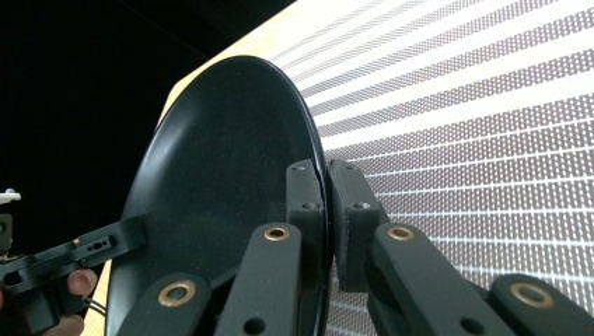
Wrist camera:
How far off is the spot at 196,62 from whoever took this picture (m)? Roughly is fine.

roughly 1.28 m

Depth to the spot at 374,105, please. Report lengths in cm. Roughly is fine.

roughly 21 cm

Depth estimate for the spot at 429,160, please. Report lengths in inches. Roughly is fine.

roughly 7 in

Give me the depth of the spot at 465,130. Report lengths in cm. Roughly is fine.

roughly 16 cm

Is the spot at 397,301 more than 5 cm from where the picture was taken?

yes

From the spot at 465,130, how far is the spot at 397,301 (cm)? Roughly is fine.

roughly 13 cm

